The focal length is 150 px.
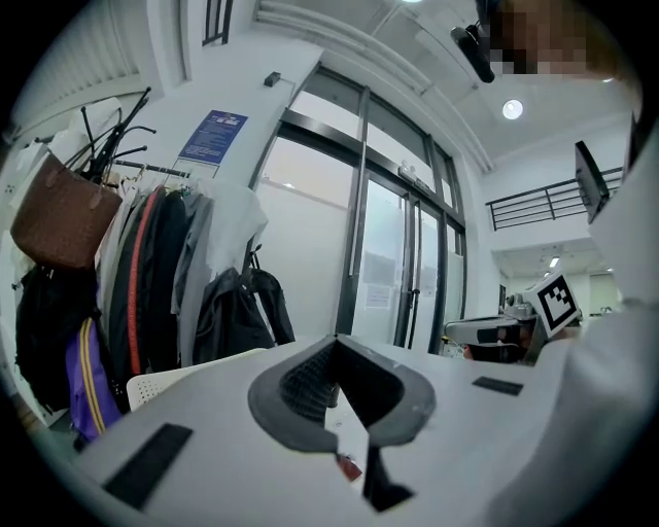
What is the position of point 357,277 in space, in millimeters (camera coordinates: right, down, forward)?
(230, 149, 1393)

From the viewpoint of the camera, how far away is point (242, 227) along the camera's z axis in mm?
628

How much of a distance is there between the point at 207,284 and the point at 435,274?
2454 millimetres

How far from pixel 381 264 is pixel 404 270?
0.350 metres

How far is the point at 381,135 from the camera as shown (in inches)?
71.37

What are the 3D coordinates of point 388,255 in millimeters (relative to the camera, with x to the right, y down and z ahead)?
(602, -57, 1610)

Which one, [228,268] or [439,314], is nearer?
[228,268]

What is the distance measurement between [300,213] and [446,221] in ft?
7.617

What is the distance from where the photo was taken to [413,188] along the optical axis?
1860 millimetres

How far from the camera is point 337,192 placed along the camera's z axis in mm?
1447

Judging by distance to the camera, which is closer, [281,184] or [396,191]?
[281,184]

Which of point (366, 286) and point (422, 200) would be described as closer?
point (366, 286)

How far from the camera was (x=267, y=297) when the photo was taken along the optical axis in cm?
64.4

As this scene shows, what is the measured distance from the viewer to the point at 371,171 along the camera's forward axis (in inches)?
63.27

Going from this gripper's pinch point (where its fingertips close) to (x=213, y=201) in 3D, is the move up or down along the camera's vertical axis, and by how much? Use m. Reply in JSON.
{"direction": "up", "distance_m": 0.270}

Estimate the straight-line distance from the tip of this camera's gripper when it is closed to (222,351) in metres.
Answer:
0.592

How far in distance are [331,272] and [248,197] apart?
87.6 centimetres

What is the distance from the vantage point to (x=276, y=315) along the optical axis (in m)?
0.623

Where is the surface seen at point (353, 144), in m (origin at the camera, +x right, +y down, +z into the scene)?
(0.229, -1.265, 1.447)

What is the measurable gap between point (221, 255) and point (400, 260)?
5.441 feet

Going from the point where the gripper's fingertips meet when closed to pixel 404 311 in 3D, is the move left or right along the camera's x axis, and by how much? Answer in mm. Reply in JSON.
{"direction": "right", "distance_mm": 803}

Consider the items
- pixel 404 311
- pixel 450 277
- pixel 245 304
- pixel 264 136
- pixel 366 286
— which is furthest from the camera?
pixel 450 277

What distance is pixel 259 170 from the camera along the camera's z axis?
106.0 centimetres

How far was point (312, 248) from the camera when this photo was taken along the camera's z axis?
1281 mm

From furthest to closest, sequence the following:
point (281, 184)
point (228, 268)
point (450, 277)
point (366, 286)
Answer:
point (450, 277)
point (366, 286)
point (281, 184)
point (228, 268)

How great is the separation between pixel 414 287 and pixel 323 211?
1.336 m

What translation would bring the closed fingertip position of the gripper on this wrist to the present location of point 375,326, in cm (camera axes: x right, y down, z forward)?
(42.7, 61.7, 137.1)
